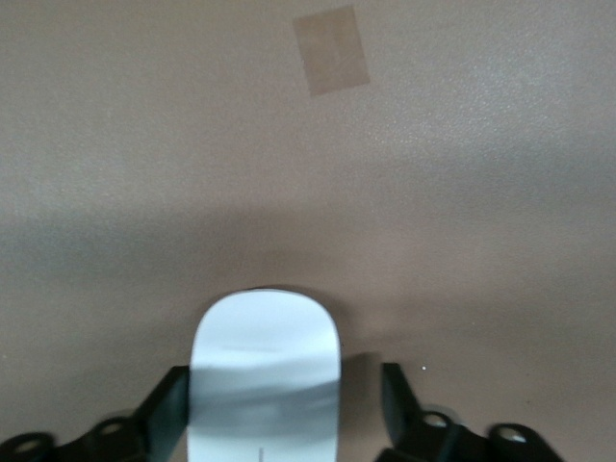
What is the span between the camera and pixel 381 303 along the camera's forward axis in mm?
155

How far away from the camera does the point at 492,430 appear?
0.334 feet

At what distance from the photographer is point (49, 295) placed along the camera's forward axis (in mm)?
153

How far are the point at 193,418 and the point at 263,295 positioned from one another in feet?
0.18

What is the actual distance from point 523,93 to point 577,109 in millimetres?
23

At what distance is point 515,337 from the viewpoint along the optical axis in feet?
0.52

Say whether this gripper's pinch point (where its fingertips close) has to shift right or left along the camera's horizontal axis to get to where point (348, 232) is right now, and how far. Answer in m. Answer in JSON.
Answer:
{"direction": "right", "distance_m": 0.026}

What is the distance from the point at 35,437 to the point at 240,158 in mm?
108

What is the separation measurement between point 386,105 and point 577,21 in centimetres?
7.8

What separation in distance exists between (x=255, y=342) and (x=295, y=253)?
38 mm

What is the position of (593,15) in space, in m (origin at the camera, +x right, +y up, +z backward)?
(0.107, 0.083, -0.141)

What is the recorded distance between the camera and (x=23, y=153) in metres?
0.14

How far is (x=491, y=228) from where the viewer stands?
0.498ft

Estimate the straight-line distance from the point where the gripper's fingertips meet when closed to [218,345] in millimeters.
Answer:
39

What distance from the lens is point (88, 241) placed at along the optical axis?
0.15m

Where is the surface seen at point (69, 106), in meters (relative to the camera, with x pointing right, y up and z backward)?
(-0.093, 0.050, -0.143)

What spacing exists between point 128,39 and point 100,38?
0.41 inches

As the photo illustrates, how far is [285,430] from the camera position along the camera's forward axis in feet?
0.46

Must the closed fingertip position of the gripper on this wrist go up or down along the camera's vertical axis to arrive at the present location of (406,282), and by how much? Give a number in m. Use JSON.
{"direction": "up", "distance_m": 0.043}

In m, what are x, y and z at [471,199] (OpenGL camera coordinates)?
(0.065, 0.014, -0.150)

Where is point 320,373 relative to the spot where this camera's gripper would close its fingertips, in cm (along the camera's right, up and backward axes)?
(1.4, 0.9, 2.2)

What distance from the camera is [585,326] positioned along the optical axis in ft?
0.52
